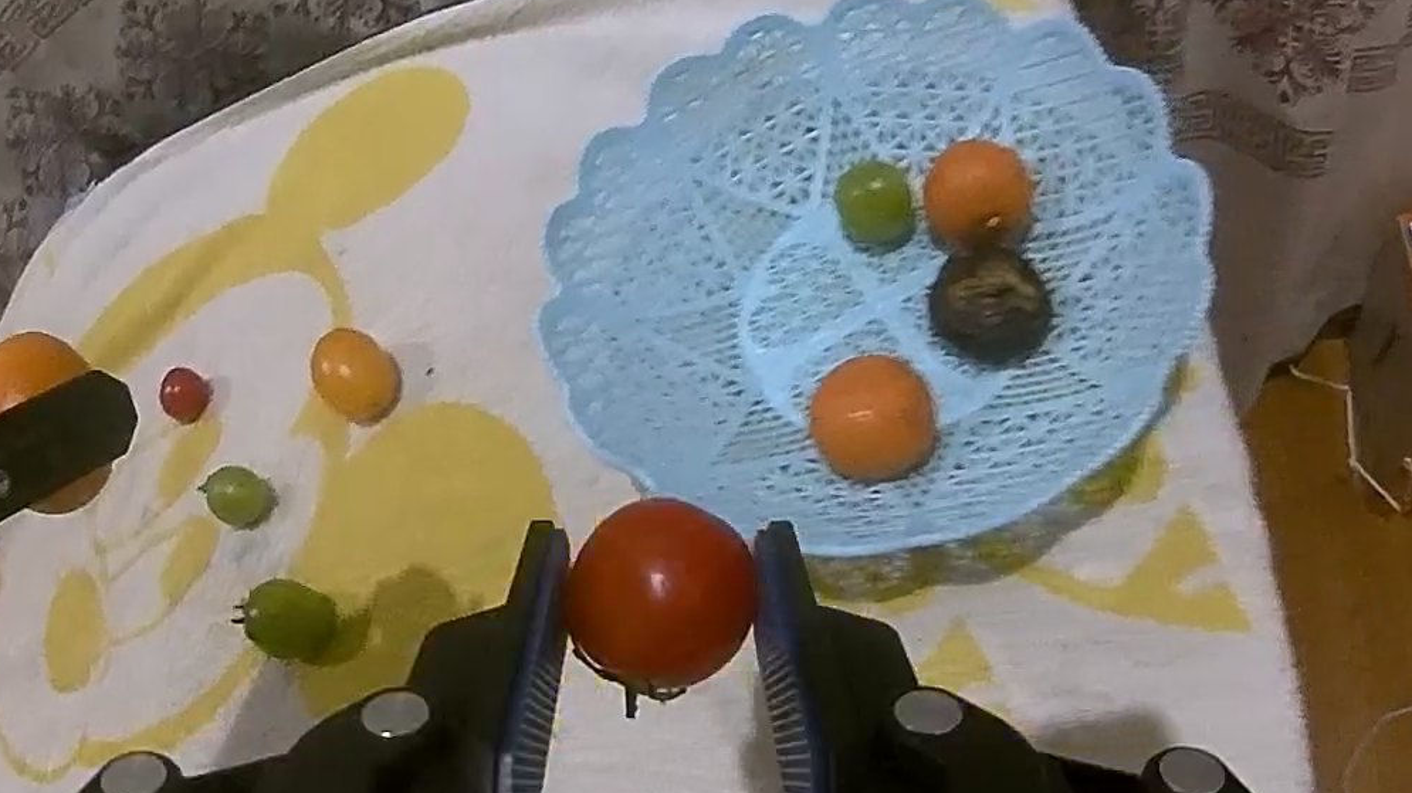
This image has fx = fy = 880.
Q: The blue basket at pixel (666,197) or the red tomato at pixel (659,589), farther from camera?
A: The blue basket.
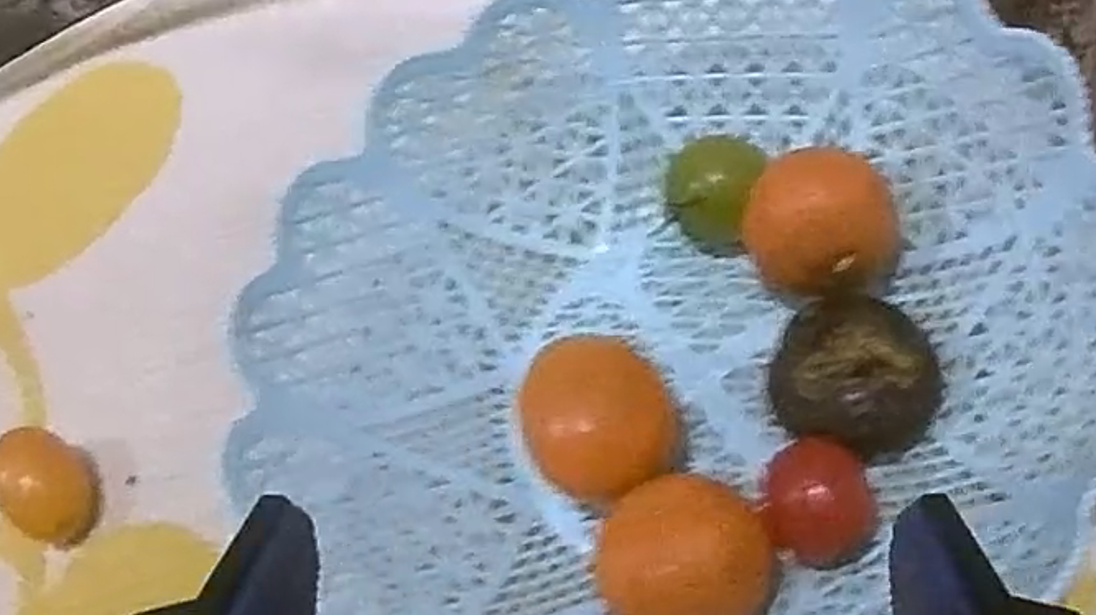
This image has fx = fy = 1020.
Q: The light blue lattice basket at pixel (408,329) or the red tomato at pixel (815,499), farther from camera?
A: The light blue lattice basket.
